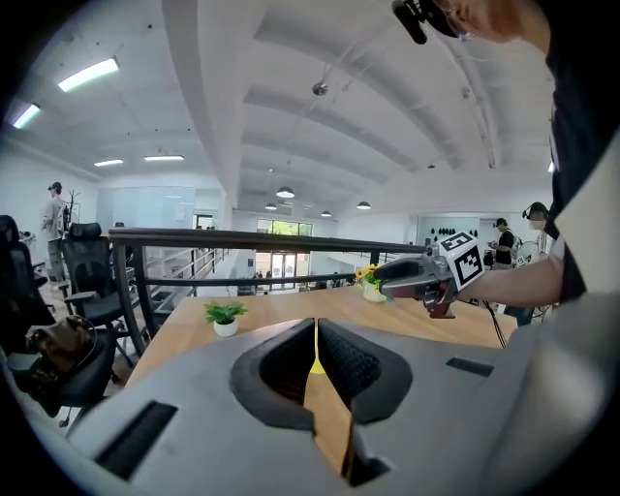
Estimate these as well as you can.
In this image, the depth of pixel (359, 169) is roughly 4.71 meters.
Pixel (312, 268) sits 6.98 meters from the camera.
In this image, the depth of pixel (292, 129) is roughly 3.05 meters.
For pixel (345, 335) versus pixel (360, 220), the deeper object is pixel (360, 220).
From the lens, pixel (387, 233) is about 5.46 meters away.
